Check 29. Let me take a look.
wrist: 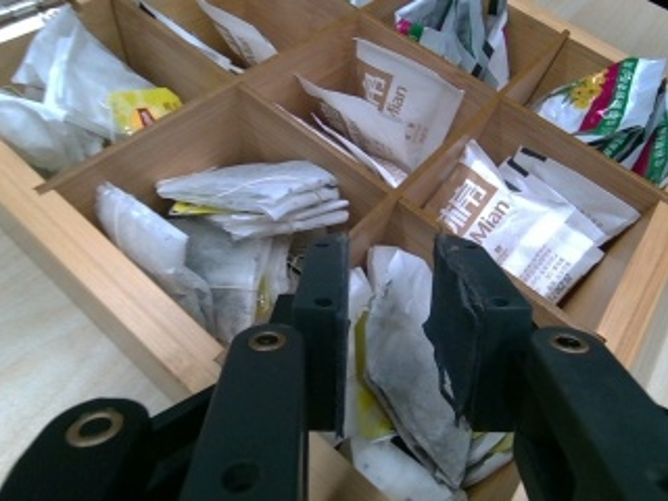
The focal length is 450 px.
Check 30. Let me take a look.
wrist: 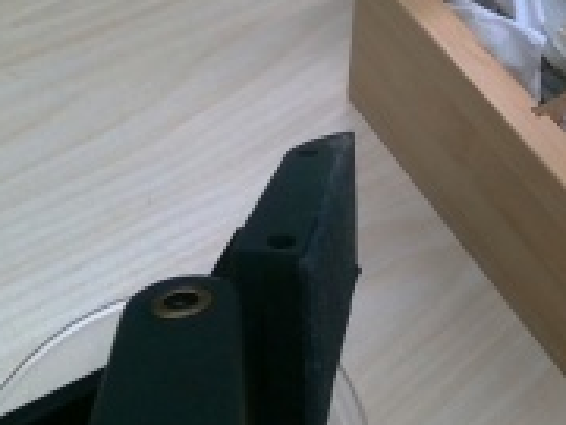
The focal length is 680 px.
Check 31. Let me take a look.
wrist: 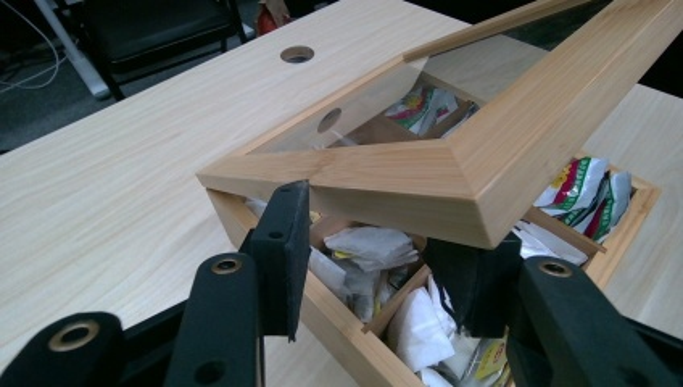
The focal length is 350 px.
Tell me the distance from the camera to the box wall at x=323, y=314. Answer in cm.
roughly 19.7 cm
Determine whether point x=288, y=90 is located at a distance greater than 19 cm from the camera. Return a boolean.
true
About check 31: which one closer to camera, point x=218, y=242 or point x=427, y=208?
point x=427, y=208
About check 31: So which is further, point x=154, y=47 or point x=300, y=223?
point x=154, y=47
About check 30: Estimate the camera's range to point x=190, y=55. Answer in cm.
roughly 29.5 cm
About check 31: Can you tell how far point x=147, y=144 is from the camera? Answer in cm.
roughly 39.4 cm
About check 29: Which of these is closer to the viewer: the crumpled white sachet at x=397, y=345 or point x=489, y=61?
the crumpled white sachet at x=397, y=345
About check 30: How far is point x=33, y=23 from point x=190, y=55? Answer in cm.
roughly 6.7 cm
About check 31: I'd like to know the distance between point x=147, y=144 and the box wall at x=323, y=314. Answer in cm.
roughly 31.3 cm
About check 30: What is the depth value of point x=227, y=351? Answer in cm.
roughly 6.8 cm
